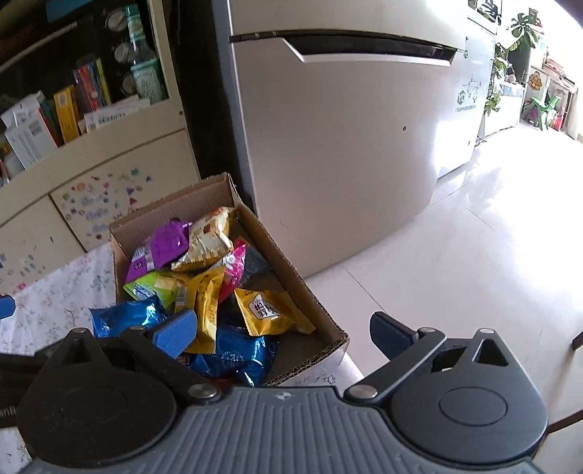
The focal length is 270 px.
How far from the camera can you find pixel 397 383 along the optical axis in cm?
5.9

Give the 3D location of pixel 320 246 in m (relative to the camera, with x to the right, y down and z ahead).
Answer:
(0.084, -0.007, 0.617)

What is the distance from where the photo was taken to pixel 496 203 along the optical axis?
92.3cm

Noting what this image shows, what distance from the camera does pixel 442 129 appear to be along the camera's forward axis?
590 mm

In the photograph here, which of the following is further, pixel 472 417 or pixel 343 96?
pixel 343 96

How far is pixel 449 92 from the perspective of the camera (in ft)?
1.67

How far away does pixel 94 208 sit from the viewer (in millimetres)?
388

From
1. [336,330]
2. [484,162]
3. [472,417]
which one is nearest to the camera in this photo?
[472,417]

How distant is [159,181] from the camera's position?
1.411ft

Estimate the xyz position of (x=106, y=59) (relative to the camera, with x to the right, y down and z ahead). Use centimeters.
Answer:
(-30.3, -32.5, 30.1)

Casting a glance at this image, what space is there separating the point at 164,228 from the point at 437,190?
1.04 metres

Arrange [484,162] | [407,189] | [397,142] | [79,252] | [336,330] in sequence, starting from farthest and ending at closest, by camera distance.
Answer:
[484,162], [407,189], [397,142], [79,252], [336,330]

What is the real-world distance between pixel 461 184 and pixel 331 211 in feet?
2.84

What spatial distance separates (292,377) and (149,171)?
39.6 cm

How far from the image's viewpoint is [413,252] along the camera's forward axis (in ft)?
2.50

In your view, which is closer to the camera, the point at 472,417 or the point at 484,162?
the point at 472,417

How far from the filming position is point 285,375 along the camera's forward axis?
18.8 cm

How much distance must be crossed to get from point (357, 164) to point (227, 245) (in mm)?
343

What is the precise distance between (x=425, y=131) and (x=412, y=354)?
2.139 feet

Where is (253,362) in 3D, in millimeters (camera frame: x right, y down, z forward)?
(-25, 94, 212)

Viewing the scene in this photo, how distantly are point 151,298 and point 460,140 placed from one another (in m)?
1.09

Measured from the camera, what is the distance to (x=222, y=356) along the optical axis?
0.21 metres
